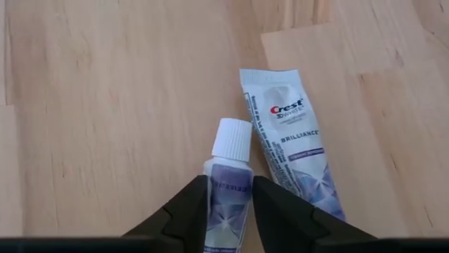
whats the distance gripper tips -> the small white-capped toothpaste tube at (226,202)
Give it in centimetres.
0.7cm.

